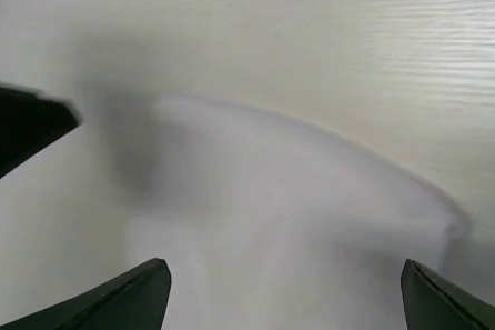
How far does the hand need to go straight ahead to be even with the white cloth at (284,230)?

around 4 inches

